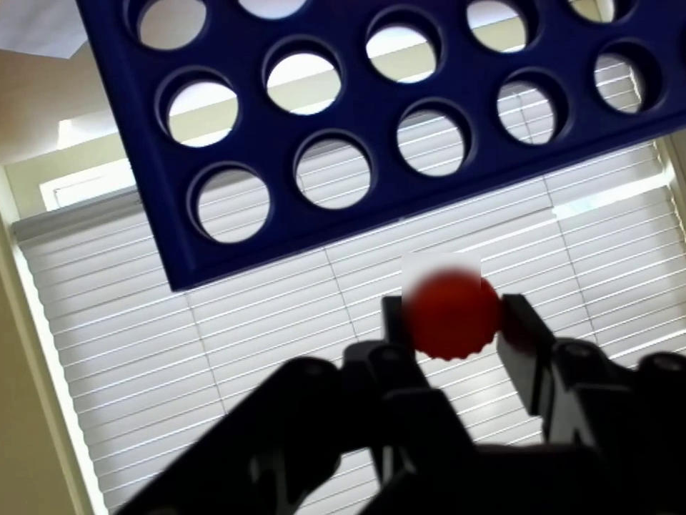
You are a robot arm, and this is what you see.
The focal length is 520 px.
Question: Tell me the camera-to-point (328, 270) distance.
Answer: I'd estimate 0.707 metres.

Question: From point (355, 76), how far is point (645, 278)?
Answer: About 0.713 metres apart.

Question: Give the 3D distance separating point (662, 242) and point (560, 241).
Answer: Roughly 0.150 metres.

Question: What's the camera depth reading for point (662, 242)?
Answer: The camera is 0.736 metres from point (662, 242).

